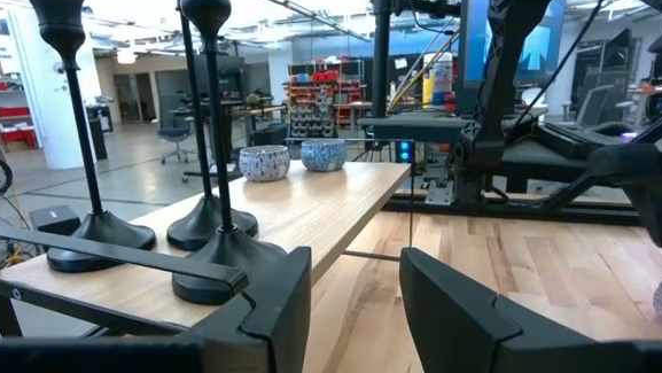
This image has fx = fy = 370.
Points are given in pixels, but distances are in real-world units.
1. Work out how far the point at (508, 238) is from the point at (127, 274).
62.9 cm.
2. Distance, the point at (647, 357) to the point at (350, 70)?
422.6 cm.
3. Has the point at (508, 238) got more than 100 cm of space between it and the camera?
No.
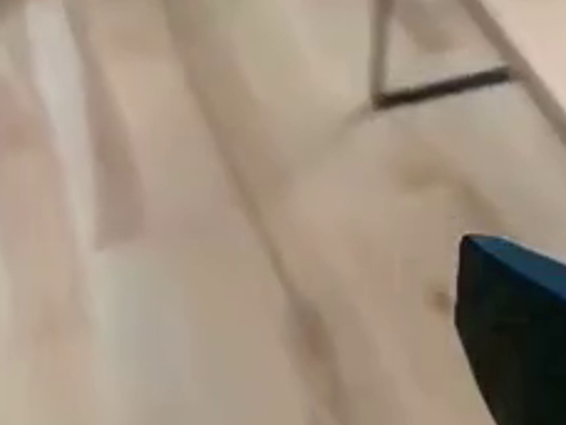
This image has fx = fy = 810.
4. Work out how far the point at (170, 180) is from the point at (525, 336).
39.8 cm.
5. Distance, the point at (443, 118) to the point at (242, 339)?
19.2 cm.
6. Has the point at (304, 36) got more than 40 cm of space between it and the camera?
Yes.
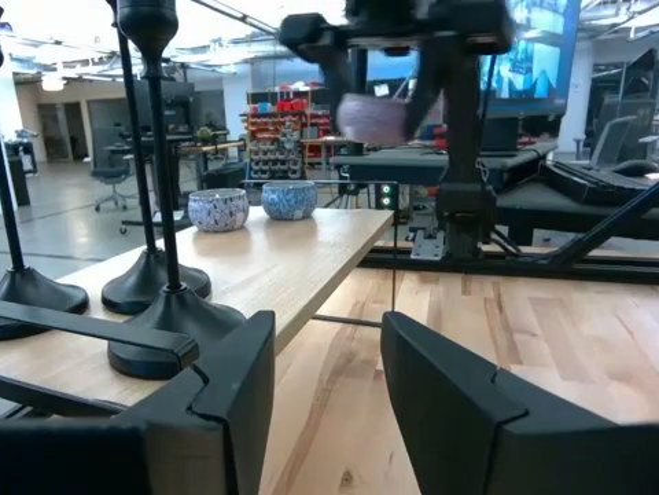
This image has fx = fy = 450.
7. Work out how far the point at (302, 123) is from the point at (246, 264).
337.8 cm.
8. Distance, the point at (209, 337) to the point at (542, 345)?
46.1 cm.
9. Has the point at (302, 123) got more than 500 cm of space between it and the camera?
No.
